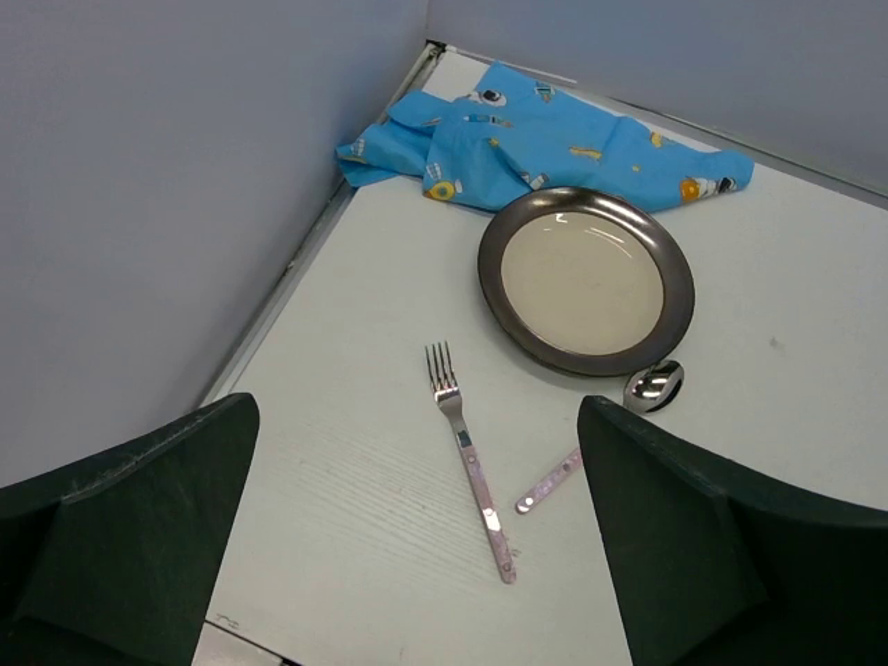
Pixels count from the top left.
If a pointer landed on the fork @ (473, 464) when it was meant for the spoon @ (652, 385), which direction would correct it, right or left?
right

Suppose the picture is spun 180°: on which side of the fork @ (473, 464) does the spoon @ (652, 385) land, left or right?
left

